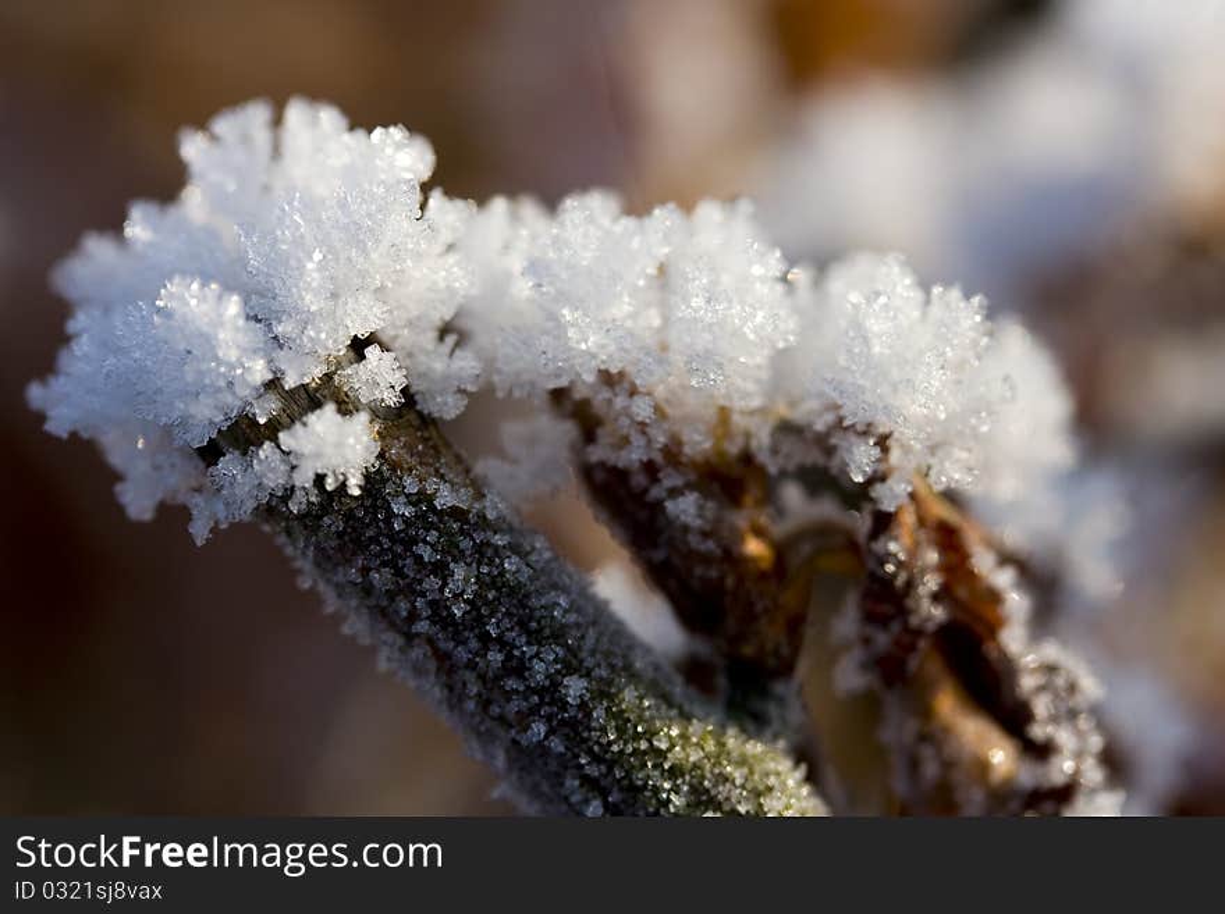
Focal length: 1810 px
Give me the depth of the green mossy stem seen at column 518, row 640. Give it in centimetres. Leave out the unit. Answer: 5.8
